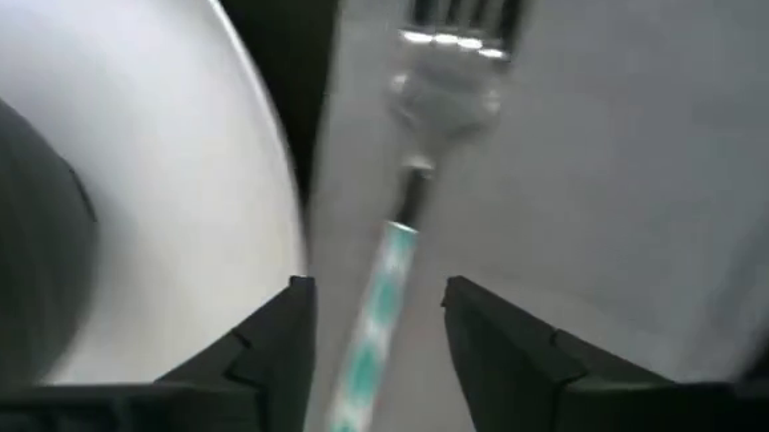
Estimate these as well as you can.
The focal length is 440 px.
**The grey napkin at [590, 189] right of the gripper?**
Yes.

**Report fingertip-to-fork at [385, 279] range. (Unit: inches) Number only.**
1.5

**find the forward offset of the grey napkin at [590, 189] from the fingertips along the gripper's pointing direction
(Unit: inches) Number only.**
0.7

